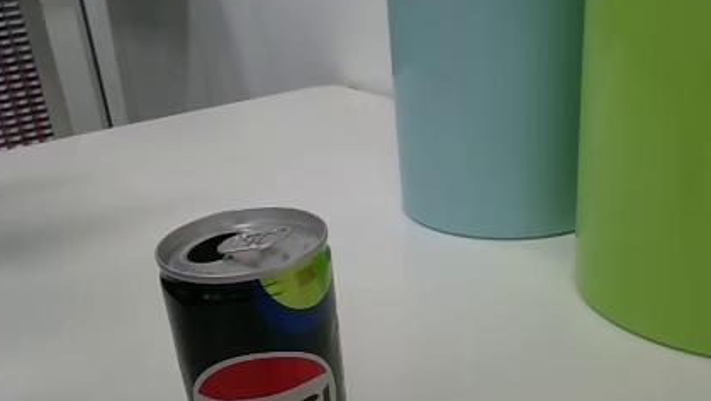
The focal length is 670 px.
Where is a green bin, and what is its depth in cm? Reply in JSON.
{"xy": [643, 163], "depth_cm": 28.0}
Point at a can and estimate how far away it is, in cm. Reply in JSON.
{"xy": [253, 321], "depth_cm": 18.3}
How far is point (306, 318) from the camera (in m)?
0.188
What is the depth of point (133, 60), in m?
2.318
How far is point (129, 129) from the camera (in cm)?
85.6
